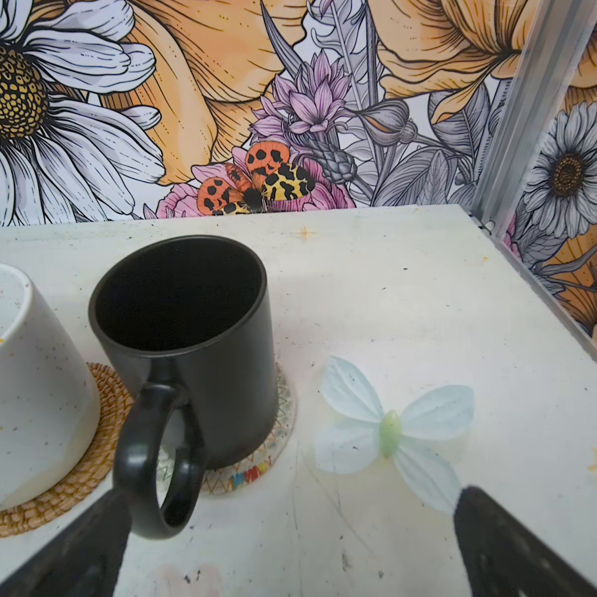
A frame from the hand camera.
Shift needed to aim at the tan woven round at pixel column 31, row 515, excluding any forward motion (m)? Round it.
0.14 meters left, 0.08 meters down
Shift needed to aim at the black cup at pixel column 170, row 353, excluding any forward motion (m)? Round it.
0.04 meters left, 0.02 meters up
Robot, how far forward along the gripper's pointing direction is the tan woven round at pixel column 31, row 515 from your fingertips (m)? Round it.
0.06 meters
